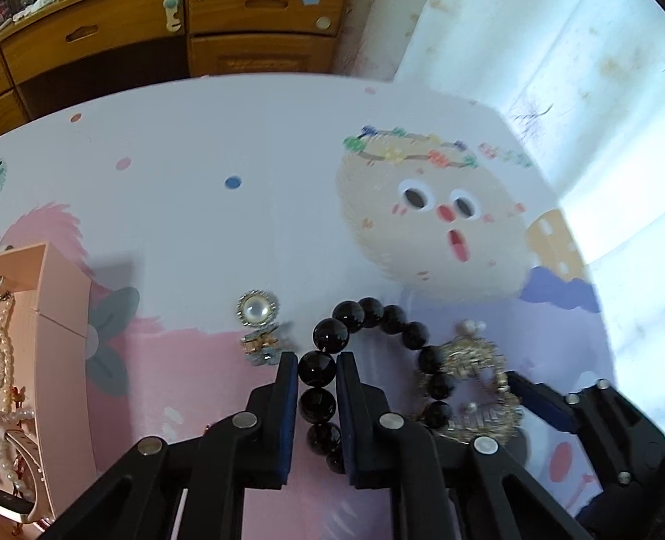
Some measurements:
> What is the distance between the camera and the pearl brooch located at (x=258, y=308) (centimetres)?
Approx. 15.7 cm
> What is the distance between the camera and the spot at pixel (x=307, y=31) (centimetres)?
Approx. 54.2 cm
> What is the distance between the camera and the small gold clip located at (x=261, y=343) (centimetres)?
Approx. 14.9 cm
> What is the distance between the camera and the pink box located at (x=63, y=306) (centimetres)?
Approx. 10.9 cm
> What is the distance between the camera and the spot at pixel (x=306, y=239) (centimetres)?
Approx. 18.4 cm
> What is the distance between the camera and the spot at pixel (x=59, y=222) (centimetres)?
Approx. 15.1 cm
